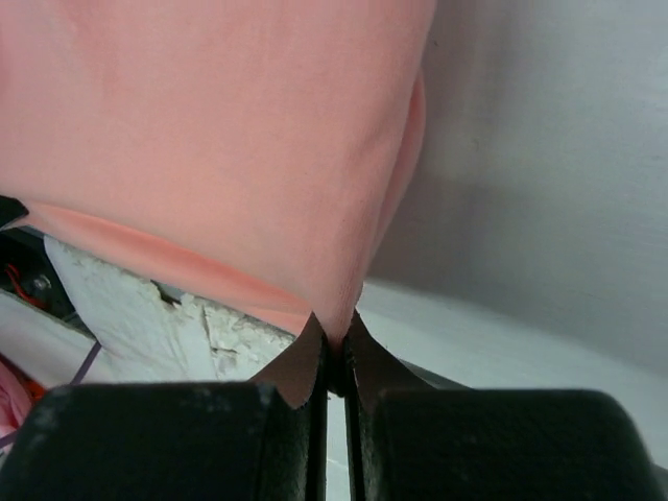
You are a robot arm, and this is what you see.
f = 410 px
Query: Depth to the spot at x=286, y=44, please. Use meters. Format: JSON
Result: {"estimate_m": 0.130}
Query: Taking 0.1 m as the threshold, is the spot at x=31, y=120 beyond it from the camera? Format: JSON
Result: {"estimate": true}
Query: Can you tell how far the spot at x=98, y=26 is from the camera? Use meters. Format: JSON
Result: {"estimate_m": 0.156}
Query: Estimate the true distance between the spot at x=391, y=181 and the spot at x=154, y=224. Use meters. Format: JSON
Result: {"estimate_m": 0.105}
